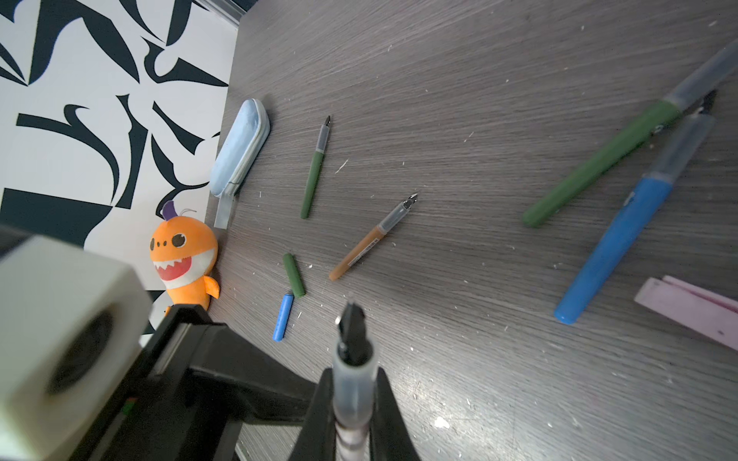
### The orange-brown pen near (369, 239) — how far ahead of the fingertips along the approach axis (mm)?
Close to 156 mm.

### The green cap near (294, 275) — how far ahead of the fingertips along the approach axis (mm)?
Close to 203 mm.

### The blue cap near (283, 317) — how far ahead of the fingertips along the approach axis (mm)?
Close to 185 mm.

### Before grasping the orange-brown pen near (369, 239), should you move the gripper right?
yes

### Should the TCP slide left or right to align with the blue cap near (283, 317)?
Left!

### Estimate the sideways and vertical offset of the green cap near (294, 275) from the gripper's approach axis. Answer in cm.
Shift 7.9 cm left and 10.0 cm down.

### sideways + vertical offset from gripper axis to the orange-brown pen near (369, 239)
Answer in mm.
Go 11 mm right and 28 mm down.

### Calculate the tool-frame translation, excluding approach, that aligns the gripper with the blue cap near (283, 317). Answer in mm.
You'd move 94 mm left and 149 mm down.

